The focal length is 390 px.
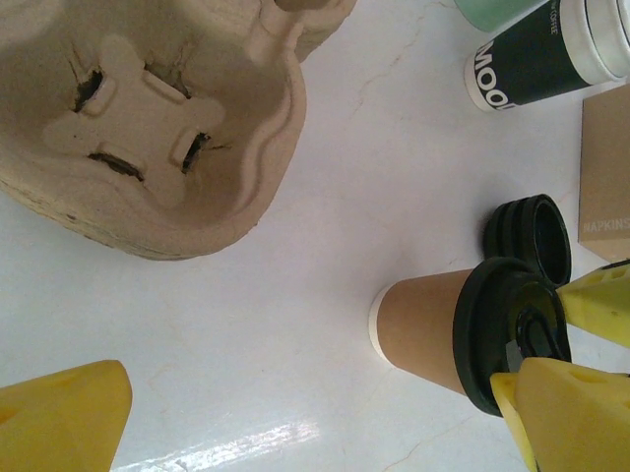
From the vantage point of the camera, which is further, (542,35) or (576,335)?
(576,335)

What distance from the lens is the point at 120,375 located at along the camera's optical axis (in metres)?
0.092

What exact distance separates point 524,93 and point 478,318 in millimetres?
245

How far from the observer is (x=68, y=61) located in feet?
0.438

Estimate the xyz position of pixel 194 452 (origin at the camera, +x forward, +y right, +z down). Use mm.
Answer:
(207, -65, 117)

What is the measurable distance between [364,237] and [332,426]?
13.1 cm

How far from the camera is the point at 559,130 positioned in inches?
18.58

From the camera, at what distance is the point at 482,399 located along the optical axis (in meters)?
0.192

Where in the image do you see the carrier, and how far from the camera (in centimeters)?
(148, 128), 16.5 centimeters

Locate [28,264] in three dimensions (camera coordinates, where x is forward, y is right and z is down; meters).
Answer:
(0.176, -0.132, 0.013)

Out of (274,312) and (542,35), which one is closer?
(274,312)

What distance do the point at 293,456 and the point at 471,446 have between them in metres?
0.177

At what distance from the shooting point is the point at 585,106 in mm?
514

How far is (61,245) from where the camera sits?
7.21 inches

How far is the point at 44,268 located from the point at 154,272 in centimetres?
4.8

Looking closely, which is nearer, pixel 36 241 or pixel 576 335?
pixel 36 241

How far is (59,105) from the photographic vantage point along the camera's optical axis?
137 mm

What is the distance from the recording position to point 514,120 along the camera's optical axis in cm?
41.7

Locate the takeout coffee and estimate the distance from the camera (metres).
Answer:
(425,329), 0.223 metres
